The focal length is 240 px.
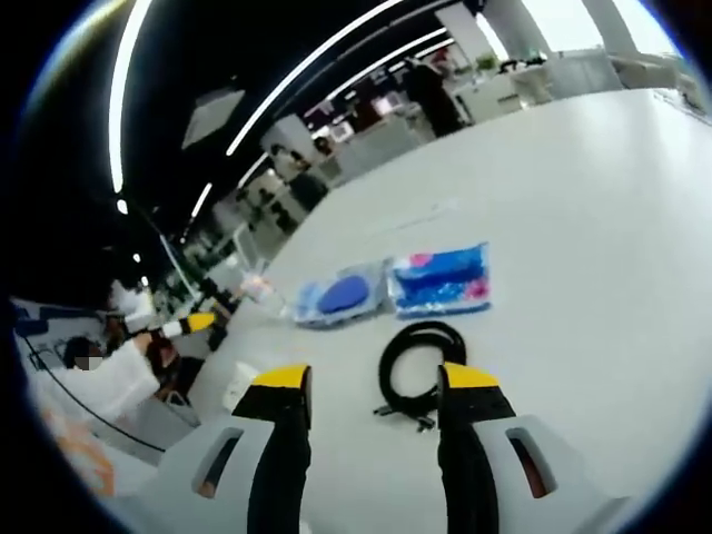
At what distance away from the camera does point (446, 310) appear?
26.5cm

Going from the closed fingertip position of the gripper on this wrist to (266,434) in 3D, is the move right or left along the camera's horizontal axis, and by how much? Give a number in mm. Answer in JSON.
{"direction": "left", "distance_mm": 41}

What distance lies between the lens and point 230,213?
14.681ft

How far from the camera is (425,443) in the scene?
16.4 centimetres

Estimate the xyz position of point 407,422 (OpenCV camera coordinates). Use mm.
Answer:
(38, 159, 191)

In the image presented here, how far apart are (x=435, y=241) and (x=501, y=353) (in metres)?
0.229

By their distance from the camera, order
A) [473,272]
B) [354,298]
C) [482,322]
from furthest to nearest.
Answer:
1. [354,298]
2. [473,272]
3. [482,322]

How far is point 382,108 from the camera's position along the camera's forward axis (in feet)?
9.325

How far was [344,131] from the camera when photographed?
3.377 m

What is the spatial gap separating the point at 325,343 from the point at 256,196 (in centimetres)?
499.1

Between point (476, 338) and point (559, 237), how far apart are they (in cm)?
17.4

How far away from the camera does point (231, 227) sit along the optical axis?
4.534m

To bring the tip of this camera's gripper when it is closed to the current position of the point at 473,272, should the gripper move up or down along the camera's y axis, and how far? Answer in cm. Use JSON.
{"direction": "up", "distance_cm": 4.2}

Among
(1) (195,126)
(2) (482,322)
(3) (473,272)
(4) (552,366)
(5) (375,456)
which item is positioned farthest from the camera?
(1) (195,126)

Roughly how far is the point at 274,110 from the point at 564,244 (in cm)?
491.1

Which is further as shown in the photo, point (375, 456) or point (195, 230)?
point (195, 230)

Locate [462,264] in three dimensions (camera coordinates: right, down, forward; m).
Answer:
(0.113, 0.004, 0.270)

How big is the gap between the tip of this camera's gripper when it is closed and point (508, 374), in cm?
13.4

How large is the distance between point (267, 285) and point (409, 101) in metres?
3.292

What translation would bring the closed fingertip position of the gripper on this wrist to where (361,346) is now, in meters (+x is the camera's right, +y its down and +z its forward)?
(-0.022, 0.062, 0.181)

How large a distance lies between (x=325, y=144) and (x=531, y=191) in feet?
8.676

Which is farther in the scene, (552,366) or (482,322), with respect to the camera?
(482,322)

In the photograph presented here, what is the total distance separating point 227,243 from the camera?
176.74 inches

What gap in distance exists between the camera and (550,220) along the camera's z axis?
0.257 meters

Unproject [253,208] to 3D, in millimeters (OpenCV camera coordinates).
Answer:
(-2506, -1132, 4591)

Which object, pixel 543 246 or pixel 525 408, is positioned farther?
pixel 543 246

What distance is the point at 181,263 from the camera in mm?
719
